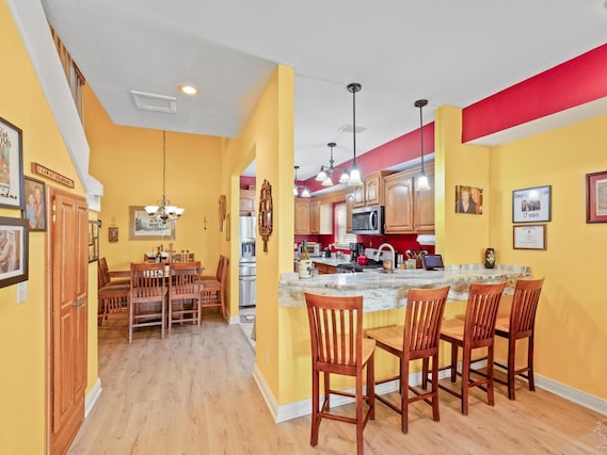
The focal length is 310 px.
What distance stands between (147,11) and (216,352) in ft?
11.3

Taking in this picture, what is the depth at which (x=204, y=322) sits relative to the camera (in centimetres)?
513

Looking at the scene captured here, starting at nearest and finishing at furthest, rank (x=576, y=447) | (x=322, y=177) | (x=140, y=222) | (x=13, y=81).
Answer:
(x=13, y=81), (x=576, y=447), (x=322, y=177), (x=140, y=222)

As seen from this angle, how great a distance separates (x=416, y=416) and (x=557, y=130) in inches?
112

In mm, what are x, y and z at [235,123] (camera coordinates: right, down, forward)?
(-815, -1255, 3720)

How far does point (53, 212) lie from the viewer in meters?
1.94

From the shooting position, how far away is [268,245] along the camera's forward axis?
2765 mm

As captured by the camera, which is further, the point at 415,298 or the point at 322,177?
the point at 322,177

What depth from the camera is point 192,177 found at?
649cm

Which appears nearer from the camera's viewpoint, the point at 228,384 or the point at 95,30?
the point at 95,30

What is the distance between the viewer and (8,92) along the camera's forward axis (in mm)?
1478

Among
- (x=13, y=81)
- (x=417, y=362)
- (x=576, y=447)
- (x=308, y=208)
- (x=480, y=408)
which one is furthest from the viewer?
(x=308, y=208)

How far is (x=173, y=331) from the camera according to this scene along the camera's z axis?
15.2 feet

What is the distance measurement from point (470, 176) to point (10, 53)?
371 cm

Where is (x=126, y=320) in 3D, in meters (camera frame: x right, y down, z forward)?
(-3.01, 1.58, 5.34)

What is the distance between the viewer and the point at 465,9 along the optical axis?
6.10 feet

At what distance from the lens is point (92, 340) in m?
2.69

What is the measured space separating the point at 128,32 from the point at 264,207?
5.22 ft

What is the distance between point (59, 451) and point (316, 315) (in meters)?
1.84

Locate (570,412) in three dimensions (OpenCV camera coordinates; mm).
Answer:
(2174, 1512, 2438)

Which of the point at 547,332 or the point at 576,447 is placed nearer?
the point at 576,447

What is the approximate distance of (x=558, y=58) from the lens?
92.3 inches

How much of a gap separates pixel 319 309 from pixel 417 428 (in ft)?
3.99
